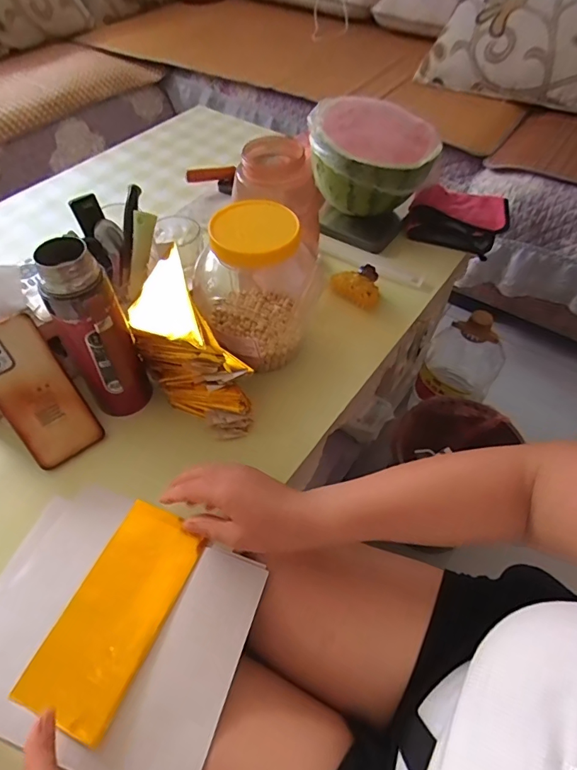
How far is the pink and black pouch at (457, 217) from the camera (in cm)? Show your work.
Edge pixels: (410, 205), (505, 232)
Real span ~ 16.6 cm
Span in pixels = sqrt((505 - 410)**2 + (232 - 205)**2) = 99 px
Focal length ~ 450 px
Depth = focal length * real span / span in pixels = 450 * 16.6 / 99 = 75.5 cm
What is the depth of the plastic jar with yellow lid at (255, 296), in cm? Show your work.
Edge pixels: (256, 199), (256, 372)
Real span ~ 20.6 cm
Span in pixels = 372 - 199 = 173 px
Depth = focal length * real span / span in pixels = 450 * 20.6 / 173 = 53.6 cm
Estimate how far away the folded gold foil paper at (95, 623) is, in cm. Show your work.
Edge pixels: (180, 518), (54, 717)
Real span ~ 21.8 cm
Span in pixels = sqrt((180 - 54)**2 + (717 - 518)**2) = 236 px
Depth = focal length * real span / span in pixels = 450 * 21.8 / 236 = 41.6 cm
